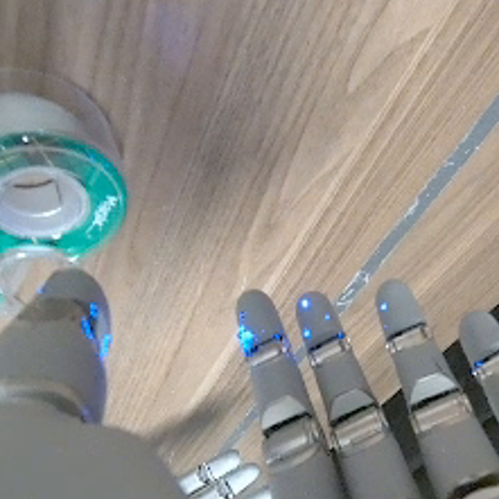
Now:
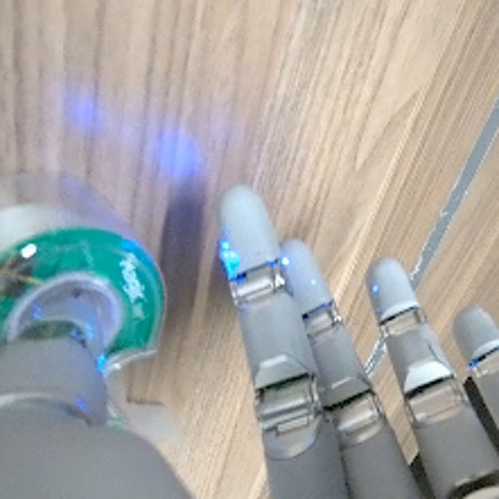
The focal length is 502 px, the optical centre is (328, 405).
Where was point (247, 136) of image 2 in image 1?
[223, 28]
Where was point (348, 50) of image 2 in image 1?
out of view
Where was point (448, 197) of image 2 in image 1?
[455, 147]
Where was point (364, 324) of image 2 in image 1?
[346, 249]
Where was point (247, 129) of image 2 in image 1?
[224, 21]
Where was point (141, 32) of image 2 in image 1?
out of view
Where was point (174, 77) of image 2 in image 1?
out of view
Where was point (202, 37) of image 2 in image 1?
out of view
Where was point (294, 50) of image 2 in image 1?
out of view
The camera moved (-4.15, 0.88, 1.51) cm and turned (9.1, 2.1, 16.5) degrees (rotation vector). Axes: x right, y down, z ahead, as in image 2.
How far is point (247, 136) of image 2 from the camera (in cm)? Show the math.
Match in image 1: (223, 28)
Lens distortion: small, but non-square pixels can throw off triangulation
Depth ≈ 16.4 cm
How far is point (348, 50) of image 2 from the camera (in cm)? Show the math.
Match in image 1: out of view, so can't triangulate
Depth ≈ 17.1 cm
